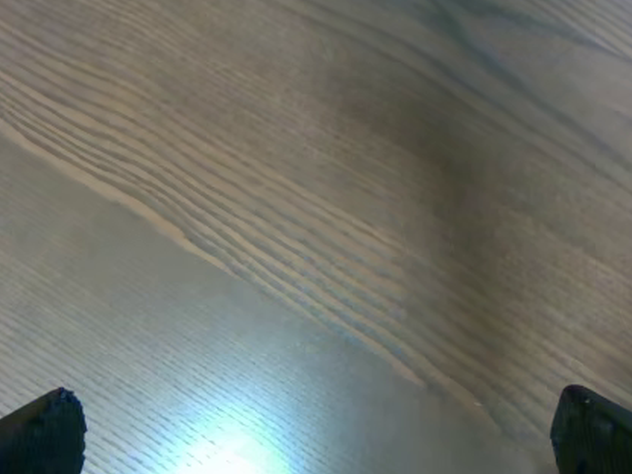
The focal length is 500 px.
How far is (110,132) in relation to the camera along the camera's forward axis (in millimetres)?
368

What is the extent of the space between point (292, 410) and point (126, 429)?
118 mm

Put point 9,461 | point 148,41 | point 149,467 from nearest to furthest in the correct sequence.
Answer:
point 9,461
point 149,467
point 148,41

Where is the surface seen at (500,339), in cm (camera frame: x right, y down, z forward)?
(13.0, 7.3, 35.1)

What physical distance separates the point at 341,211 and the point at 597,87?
0.705ft

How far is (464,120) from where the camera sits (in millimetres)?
368

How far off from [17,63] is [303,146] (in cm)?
23.1

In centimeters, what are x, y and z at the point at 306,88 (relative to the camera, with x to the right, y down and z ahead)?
(-0.8, -11.1, 37.1)

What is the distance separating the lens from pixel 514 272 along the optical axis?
14.01 inches

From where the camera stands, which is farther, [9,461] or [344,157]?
[344,157]

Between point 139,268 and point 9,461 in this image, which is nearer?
point 9,461

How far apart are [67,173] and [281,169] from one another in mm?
161

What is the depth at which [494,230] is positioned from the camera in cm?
35.9

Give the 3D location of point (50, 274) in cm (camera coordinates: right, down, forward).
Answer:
(-19.4, 2.7, 35.6)

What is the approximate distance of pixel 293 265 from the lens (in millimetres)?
357

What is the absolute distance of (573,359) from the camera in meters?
0.349

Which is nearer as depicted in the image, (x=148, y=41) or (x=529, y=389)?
(x=529, y=389)

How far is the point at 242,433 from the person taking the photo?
1.127 ft

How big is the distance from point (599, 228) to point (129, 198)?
0.344 meters

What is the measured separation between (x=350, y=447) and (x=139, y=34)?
1.129ft

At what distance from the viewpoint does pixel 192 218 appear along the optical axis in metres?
0.361

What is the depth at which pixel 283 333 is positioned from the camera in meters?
0.351

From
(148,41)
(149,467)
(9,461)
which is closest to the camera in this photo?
(9,461)
